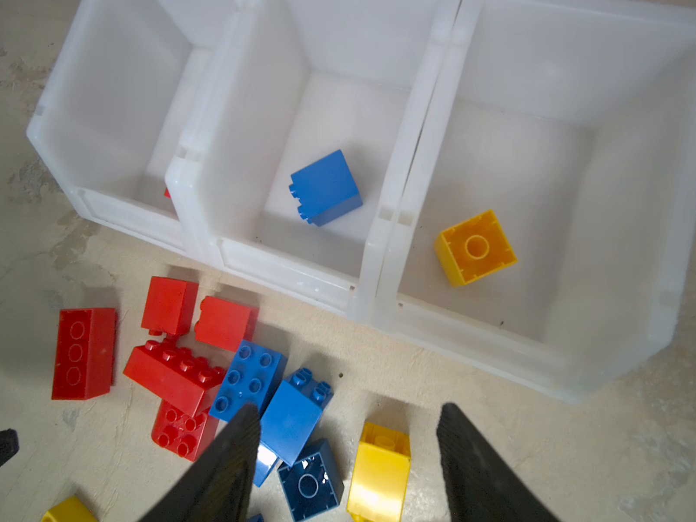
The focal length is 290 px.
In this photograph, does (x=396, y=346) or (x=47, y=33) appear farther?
(x=47, y=33)

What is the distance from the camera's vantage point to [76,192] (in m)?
0.216

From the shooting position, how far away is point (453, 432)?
3.29 inches

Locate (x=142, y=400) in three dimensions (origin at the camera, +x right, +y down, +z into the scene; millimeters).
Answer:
(-167, 106, 241)

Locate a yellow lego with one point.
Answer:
(476,247)

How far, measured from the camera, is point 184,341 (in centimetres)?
24.0

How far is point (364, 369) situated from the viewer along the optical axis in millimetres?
214

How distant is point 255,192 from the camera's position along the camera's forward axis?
21.9cm

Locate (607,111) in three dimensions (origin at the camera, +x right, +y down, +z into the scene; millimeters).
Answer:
(165, -89, 184)

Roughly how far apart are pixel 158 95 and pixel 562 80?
0.306m

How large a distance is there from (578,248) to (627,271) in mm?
49

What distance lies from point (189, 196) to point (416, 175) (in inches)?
5.01

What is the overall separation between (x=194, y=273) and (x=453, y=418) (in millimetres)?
228

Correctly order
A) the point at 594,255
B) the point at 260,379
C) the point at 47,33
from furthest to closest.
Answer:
the point at 47,33 → the point at 260,379 → the point at 594,255

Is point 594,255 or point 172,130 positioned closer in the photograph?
point 594,255

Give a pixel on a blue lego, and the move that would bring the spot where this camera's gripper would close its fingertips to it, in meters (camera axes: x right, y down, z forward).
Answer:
(293, 418), offset (-0.034, 0.044, 0.092)

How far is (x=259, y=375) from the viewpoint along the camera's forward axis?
0.664ft

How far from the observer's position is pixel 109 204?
21.5cm

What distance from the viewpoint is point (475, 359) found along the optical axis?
0.170 metres
